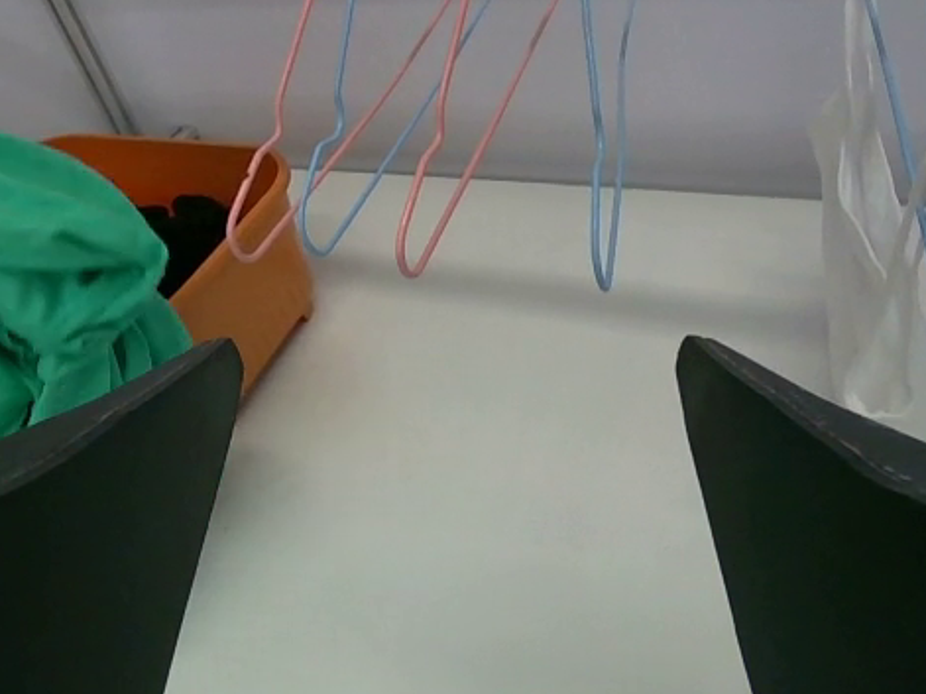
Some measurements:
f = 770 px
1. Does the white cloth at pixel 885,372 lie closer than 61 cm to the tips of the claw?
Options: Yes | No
Yes
